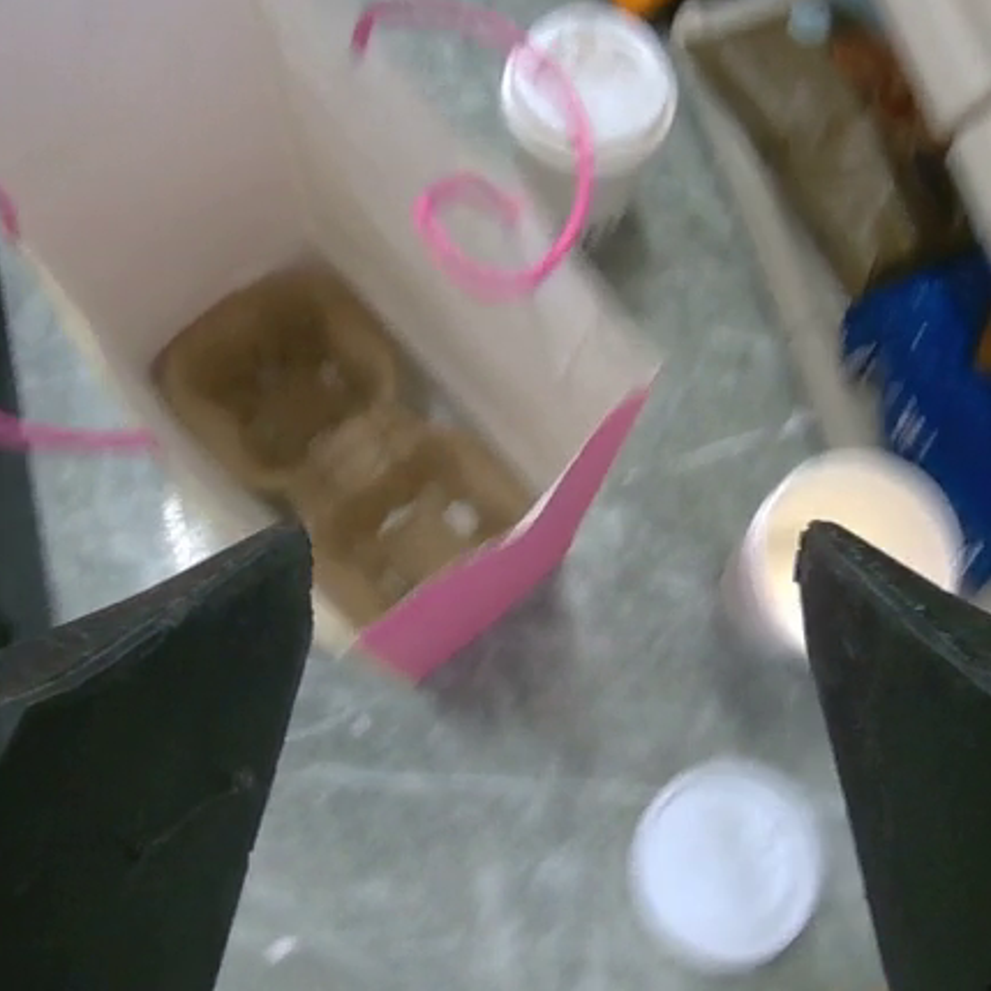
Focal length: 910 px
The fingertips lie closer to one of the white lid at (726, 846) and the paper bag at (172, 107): the paper bag.
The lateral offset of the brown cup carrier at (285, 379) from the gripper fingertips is 16.3 centimeters to the left.
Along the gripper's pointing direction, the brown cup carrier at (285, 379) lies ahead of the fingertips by 25.8 centimeters.
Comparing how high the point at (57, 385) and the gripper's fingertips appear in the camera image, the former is higher.
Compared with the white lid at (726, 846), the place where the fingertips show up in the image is higher.
